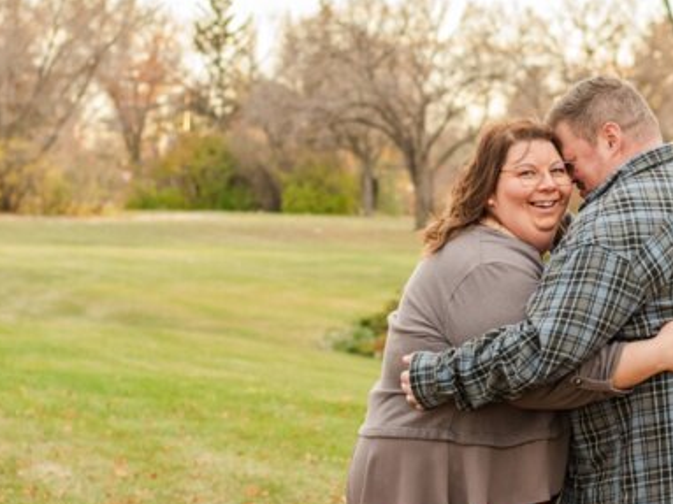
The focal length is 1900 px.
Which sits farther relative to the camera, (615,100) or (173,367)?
(173,367)

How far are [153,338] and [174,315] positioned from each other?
127 inches

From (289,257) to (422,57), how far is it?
23.4 ft

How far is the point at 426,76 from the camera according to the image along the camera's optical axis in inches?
1495

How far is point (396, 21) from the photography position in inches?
1535

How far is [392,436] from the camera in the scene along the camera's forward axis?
196 inches

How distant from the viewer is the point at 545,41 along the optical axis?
3701cm

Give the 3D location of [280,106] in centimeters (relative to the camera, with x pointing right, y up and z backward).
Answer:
(-122, 322, -4248)

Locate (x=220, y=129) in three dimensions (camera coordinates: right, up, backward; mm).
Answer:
(-2702, 2888, -45376)

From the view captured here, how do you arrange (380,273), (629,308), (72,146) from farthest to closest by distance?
1. (72,146)
2. (380,273)
3. (629,308)

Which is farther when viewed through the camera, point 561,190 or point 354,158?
point 354,158

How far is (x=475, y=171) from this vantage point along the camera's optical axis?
5.05 metres

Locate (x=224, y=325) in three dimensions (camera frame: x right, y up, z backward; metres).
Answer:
(-1.46, -0.97, -25.16)

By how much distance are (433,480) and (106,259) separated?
85.1 ft

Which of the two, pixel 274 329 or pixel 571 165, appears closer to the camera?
pixel 571 165

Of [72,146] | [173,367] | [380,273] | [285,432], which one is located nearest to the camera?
[285,432]

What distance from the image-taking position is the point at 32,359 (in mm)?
17997

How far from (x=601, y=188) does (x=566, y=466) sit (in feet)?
2.48

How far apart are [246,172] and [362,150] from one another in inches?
155

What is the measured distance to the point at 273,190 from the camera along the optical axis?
43.6 m

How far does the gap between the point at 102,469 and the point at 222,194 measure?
31.7 meters

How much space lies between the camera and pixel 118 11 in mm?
38797

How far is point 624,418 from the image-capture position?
16.2 feet
